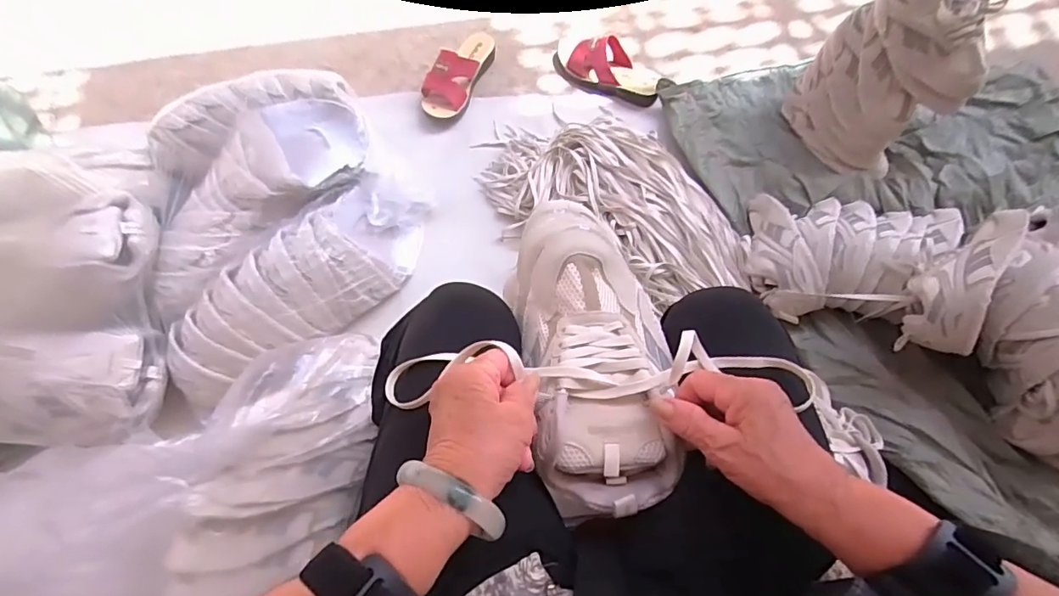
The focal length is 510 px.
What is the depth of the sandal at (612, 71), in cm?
101.5
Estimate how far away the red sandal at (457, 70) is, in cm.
99.9
